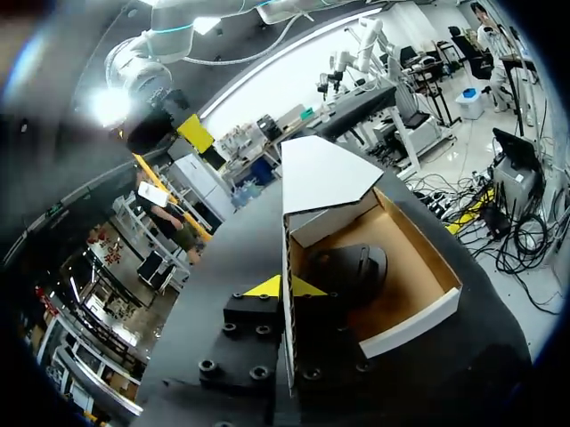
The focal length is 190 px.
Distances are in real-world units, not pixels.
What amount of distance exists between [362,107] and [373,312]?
4.311ft

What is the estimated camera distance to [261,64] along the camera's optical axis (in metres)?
3.592

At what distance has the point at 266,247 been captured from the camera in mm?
382

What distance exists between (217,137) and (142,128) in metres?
5.196

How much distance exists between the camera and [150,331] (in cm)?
223.9

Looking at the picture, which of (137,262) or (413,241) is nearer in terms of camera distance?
(413,241)

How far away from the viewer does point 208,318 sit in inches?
11.91

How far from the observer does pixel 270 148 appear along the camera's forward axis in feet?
14.596

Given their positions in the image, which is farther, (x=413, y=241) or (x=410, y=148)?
(x=410, y=148)

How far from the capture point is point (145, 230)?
2.328 m

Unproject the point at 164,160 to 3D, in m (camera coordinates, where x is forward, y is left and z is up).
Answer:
(4.341, 3.413, 1.357)

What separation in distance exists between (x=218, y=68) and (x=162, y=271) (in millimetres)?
4337

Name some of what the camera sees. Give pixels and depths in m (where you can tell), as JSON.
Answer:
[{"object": "stand", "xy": [353, 272], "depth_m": 0.176}, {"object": "lid", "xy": [321, 173]}]

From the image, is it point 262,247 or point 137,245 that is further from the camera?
point 137,245

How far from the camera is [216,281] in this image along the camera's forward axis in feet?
1.343

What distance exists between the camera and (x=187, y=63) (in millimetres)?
2589

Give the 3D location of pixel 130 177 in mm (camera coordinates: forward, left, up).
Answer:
(3068, 3455, 700)

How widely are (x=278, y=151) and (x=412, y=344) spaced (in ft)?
15.070
